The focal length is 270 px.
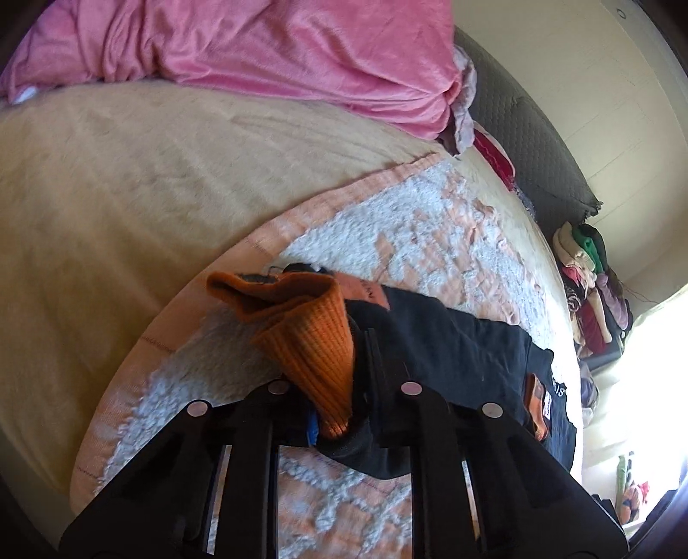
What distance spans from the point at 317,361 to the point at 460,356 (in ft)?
0.52

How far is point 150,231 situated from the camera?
0.11m

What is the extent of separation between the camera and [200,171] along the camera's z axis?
14.9 cm

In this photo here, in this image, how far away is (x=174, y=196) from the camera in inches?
5.12

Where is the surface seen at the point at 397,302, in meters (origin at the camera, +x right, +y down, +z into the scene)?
(0.039, 0.020, 0.185)

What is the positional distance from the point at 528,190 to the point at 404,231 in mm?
1909

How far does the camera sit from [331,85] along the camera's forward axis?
0.25m

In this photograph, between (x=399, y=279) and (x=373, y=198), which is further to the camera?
(x=373, y=198)

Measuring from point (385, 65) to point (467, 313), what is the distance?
0.994 feet

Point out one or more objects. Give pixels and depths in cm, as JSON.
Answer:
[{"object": "orange cuff", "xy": [310, 343], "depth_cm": 8.1}]

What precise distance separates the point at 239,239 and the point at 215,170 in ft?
0.20

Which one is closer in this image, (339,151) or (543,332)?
(339,151)

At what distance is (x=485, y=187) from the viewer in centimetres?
71.4

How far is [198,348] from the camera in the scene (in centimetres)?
9.8

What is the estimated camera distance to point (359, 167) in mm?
265

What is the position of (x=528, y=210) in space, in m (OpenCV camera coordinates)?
(1.250, -0.429, 1.437)

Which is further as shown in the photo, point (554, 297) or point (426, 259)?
point (554, 297)

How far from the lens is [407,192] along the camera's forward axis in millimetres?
298
